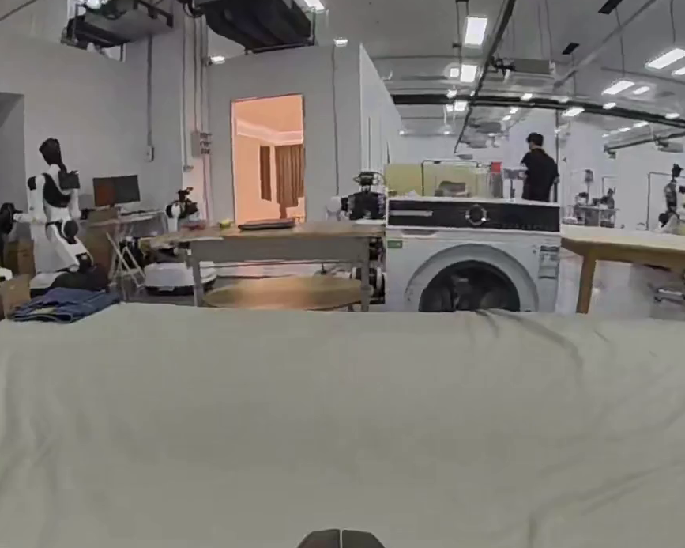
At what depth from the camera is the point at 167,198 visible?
6.080m

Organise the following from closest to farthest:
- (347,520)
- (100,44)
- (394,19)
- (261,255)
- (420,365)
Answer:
(347,520), (420,365), (261,255), (100,44), (394,19)

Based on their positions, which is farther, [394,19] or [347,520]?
[394,19]

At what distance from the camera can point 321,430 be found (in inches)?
20.83

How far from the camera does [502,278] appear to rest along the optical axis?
1.459 meters

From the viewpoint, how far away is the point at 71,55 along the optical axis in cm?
470.1

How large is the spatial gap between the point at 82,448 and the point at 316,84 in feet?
21.278

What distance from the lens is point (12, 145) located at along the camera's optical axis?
13.697 feet

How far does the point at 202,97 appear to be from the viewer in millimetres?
6312

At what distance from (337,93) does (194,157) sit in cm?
224.9

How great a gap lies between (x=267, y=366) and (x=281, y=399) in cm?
13.6

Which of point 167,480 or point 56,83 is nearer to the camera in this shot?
point 167,480

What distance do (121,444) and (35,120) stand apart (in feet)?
17.777

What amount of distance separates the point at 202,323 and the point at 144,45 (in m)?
6.414

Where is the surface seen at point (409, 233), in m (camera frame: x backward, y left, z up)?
(-1.465, -0.219, 0.134)

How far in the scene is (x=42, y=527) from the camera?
321 mm

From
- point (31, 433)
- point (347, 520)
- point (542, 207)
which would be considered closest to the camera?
point (347, 520)

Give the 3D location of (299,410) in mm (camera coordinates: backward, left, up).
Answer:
(-585, 58, -183)

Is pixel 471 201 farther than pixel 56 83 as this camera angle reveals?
No

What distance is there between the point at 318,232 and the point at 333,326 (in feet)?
2.253

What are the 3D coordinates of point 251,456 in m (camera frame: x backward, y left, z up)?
(-0.470, 0.103, -0.204)

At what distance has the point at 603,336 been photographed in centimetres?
85.6

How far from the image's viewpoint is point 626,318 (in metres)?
0.995
